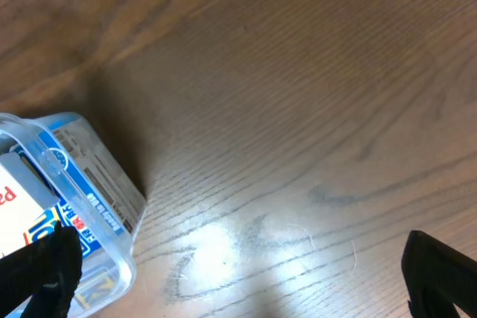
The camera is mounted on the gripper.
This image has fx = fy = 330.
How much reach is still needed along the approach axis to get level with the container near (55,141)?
The container near (55,141): 11.0 centimetres.

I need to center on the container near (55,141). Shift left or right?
Left.

